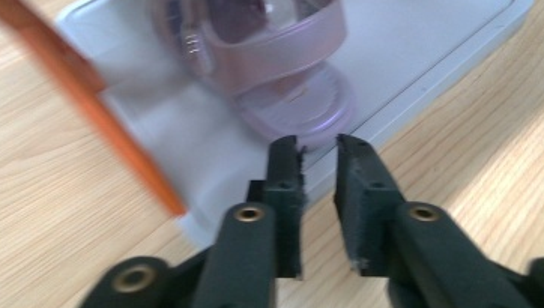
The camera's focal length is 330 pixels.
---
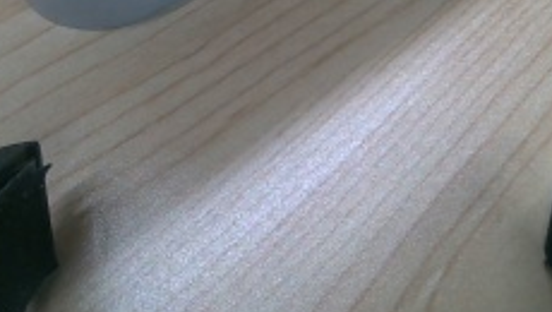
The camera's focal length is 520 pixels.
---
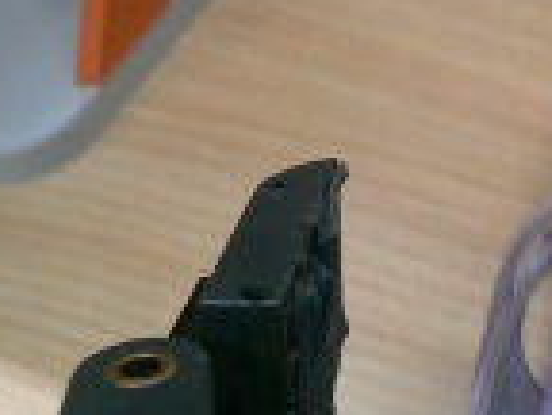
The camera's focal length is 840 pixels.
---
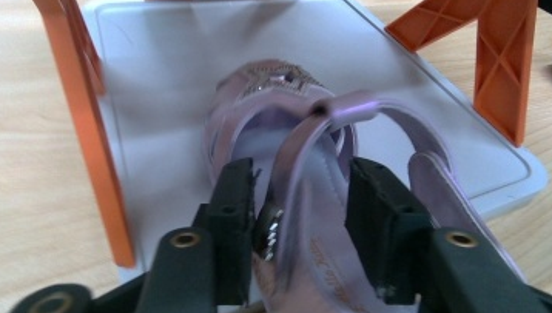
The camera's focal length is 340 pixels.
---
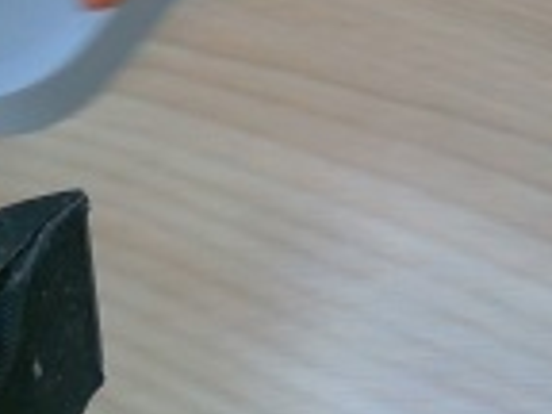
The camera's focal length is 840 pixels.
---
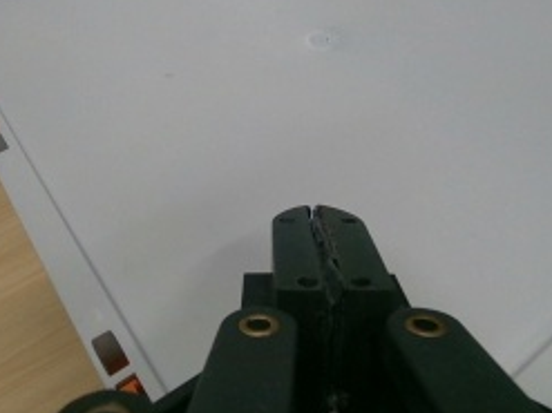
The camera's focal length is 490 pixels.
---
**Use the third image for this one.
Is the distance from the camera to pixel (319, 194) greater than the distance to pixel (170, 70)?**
no

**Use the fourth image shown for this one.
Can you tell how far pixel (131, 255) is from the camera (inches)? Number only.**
5.0

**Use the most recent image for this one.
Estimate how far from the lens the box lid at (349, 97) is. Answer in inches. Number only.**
6.2

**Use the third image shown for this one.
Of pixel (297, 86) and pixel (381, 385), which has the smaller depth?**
pixel (381, 385)

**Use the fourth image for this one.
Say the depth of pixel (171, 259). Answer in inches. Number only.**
2.4

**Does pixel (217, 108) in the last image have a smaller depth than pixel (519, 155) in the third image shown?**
yes

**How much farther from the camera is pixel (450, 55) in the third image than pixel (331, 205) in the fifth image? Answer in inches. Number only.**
3.5

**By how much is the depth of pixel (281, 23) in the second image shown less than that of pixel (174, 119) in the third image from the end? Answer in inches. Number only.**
2.8

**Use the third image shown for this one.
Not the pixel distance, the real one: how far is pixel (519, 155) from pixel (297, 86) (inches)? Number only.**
2.6

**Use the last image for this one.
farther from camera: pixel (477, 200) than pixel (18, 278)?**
no

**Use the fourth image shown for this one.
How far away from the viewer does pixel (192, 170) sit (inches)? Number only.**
6.6

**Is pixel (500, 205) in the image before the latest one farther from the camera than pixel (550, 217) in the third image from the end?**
no

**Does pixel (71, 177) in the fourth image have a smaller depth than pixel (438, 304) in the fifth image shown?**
no

